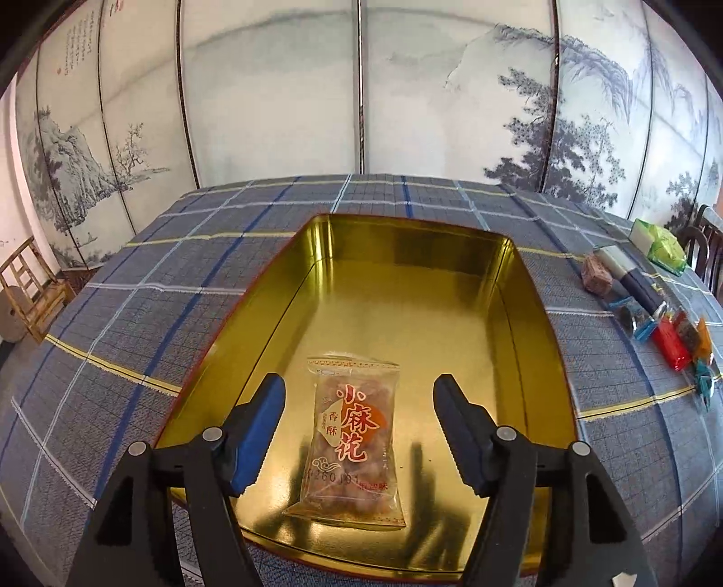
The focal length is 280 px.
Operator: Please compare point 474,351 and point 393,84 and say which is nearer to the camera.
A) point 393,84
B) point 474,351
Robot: B
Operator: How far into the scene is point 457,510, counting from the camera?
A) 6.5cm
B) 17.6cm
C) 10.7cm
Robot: C
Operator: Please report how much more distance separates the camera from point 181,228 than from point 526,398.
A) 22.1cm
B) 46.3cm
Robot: A
